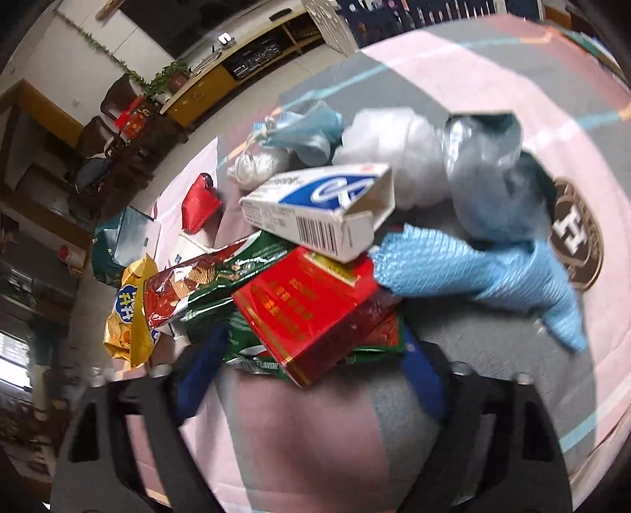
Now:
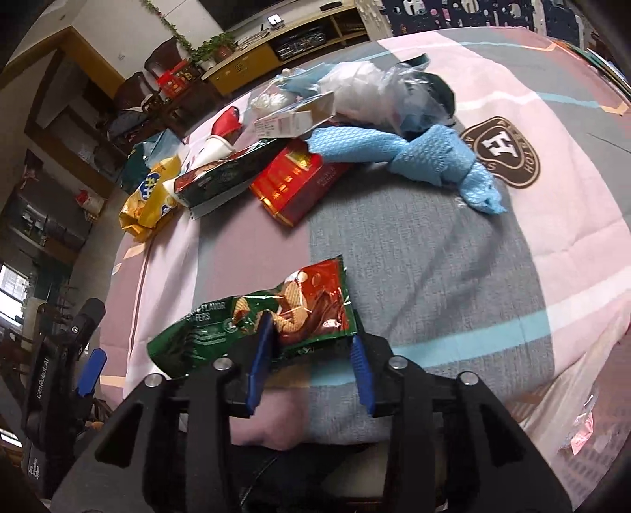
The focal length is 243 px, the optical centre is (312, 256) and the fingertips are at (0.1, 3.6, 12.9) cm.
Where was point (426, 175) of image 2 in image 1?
[514, 306]
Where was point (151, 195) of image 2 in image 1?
[133, 317]
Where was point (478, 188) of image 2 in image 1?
[566, 315]
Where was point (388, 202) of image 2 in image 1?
[463, 346]
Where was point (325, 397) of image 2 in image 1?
out of view
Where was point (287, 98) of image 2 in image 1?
[277, 160]
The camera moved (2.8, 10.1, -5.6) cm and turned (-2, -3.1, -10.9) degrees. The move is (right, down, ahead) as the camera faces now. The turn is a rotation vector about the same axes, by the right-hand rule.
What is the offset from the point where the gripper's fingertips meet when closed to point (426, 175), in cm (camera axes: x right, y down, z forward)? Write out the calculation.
In image 1: (514, 306)
Lens distortion: too large to triangulate
Depth ≈ 14.6 cm
Right of the camera ≈ 7.8 cm
Down from the camera ≈ -5.5 cm
Offset = (right, down, depth) - fingertips = (7.8, -5.5, 14.6) - (0.1, 3.6, 12.9) = (7.7, -9.1, 1.7) cm
Between the fingers? no
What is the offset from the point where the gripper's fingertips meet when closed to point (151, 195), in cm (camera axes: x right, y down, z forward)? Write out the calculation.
In image 1: (133, 317)
Lens distortion: too large to triangulate
Depth ≈ 24.4 cm
Right of the camera ≈ -19.7 cm
Down from the camera ≈ -7.4 cm
Offset = (right, down, depth) - fingertips = (-19.7, -7.4, 24.4) - (0.1, 3.6, 12.9) = (-19.8, -11.0, 11.5) cm
Between the fingers? no
